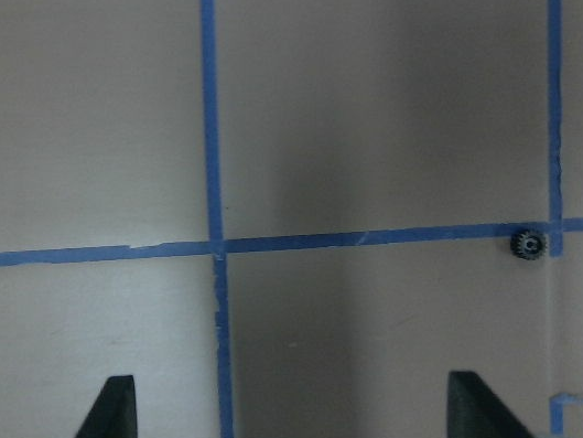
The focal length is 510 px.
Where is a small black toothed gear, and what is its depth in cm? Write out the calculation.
Pixel: (528, 243)
Opposite edges: (528, 230), (528, 259)
Apparent size = 259 − 230 = 29 px
Physical size ≈ 2.1 cm
Depth = focal length × physical size ÷ apparent size = 510 × 2.1 ÷ 29 = 36.9 cm
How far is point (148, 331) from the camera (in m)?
0.370
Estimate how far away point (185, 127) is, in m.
0.363
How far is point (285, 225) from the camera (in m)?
0.367
